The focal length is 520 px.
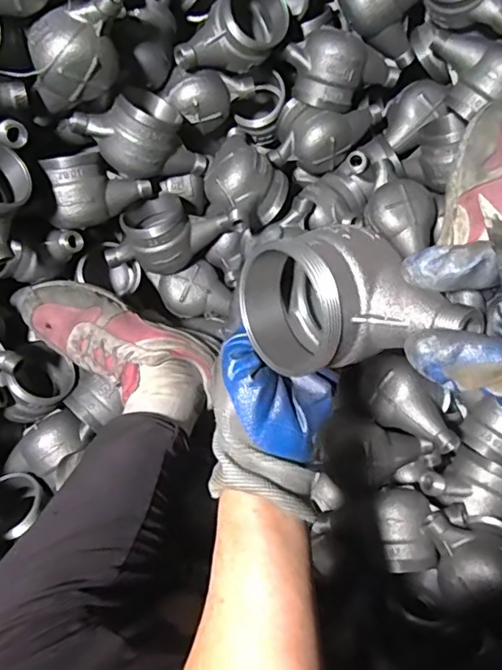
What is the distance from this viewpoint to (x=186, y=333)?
0.590m

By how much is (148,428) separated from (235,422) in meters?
0.163

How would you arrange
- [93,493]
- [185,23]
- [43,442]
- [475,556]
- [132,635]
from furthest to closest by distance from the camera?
[185,23] > [43,442] > [475,556] > [93,493] > [132,635]

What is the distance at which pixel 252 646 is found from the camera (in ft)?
0.922

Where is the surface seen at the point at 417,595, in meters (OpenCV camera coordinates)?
(0.189, 0.294, 0.591)

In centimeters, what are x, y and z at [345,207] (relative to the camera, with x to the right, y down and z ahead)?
(12.1, -16.4, 67.2)

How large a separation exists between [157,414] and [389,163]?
17.02 inches

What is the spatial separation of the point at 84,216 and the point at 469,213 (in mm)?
432

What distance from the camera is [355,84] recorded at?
63.2 cm

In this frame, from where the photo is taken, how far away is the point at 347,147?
0.668m

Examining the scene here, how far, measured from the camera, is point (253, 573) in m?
0.302

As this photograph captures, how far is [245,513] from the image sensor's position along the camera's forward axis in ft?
1.047

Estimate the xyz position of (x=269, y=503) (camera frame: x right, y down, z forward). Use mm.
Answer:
(11, 103, 320)

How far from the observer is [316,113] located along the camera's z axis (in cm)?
63.9

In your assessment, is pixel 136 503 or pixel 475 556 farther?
pixel 475 556

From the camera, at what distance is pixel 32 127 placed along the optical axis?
57.5 centimetres

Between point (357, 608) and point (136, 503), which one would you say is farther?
point (357, 608)

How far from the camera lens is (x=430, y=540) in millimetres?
530

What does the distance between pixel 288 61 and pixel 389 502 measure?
521mm

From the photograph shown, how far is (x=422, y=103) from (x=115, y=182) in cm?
40.5

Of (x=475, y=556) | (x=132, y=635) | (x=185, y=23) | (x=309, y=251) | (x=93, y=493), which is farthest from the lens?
(x=185, y=23)

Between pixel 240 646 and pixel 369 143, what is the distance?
0.604 m

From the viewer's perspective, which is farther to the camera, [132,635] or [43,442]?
[43,442]
